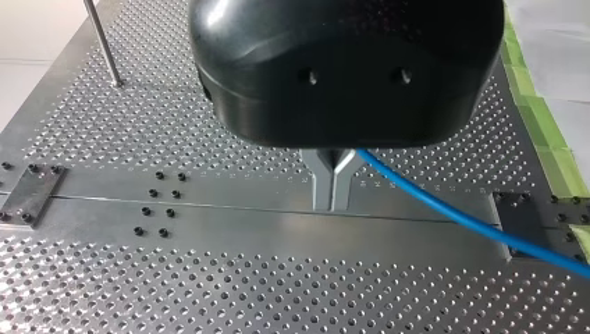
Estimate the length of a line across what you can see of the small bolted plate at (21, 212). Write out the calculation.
Actual size ≈ 9.8 cm
Edge pixels: (12, 227), (47, 165)
Size in the image = √((47 − 12)² + (227 − 165)²) = 71 px
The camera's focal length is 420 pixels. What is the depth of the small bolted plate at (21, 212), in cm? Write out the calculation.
Distance from the camera = focal length × actual size / size in the image = 420 × 9.8 / 71 = 58.0 cm
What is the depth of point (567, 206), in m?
0.557
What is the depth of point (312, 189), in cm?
56.7
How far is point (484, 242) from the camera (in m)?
0.518
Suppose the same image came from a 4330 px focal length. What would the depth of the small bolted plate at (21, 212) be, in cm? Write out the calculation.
Distance from the camera = focal length × actual size / size in the image = 4330 × 9.8 / 71 = 597.7 cm
